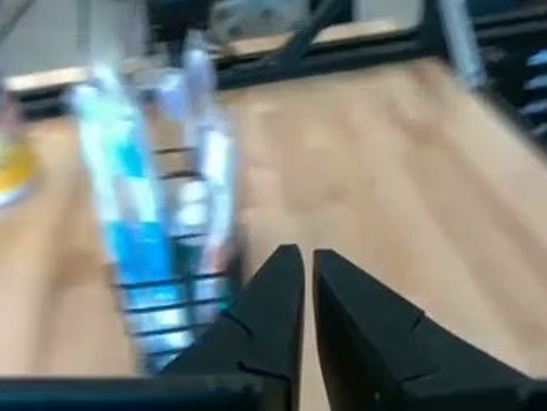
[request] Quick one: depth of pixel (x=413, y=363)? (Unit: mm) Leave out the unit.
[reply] 63
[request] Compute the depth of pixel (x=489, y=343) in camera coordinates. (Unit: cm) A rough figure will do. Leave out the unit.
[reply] 38
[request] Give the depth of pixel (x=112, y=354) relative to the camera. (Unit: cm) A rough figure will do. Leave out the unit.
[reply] 41
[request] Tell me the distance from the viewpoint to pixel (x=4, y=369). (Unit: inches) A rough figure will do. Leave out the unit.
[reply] 16
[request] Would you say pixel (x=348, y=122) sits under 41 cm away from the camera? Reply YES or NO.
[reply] NO
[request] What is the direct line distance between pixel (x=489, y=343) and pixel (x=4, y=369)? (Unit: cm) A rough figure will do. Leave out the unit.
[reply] 36
